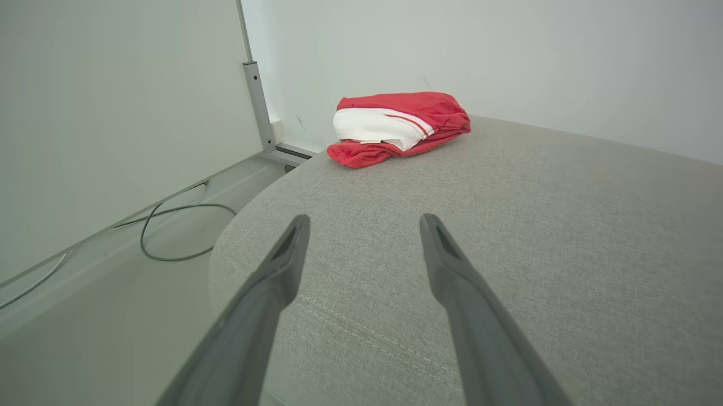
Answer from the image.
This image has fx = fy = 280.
From the lens, the spot at pixel 74,34 is about 52.0 centimeters away.
Going straight from the spot at pixel 196,261 to the garment at 407,122 covers 66.3 centimeters.
Looking at the spot at pixel 384,98 and the spot at pixel 549,237, what sits nearer the lens is the spot at pixel 549,237.
Checking the spot at pixel 345,281 against the garment at 407,122, the farther from the camera turns out to be the garment at 407,122.
The spot at pixel 378,155 sits 36.9 centimeters from the camera.
In camera coordinates, the spot at pixel 278,105 has a depth of 100.4 centimeters.
